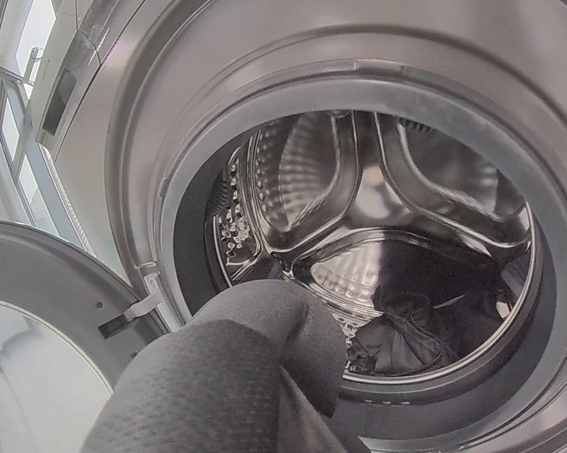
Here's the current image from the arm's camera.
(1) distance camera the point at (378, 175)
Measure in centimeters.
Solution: 38.8 centimeters.
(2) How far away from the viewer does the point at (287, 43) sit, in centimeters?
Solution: Somewhere near 11.7 centimeters.
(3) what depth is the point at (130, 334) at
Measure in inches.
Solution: Around 9.4 inches.
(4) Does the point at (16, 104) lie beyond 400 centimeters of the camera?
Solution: no
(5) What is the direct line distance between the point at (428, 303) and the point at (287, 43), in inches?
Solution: Around 14.5 inches.
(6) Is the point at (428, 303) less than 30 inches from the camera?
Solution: yes
